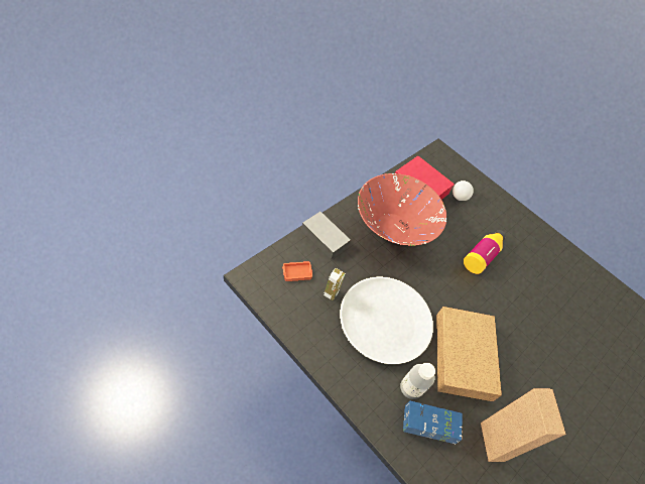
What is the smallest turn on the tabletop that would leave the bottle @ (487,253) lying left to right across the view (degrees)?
approximately 47 deg

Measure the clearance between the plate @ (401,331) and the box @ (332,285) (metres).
approximately 0.020 m

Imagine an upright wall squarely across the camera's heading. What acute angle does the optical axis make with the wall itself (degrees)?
approximately 36 deg

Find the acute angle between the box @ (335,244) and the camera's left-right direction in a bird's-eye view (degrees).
approximately 47 deg

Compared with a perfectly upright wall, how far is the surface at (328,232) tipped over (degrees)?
approximately 90 deg

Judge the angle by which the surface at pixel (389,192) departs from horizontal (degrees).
approximately 51 deg

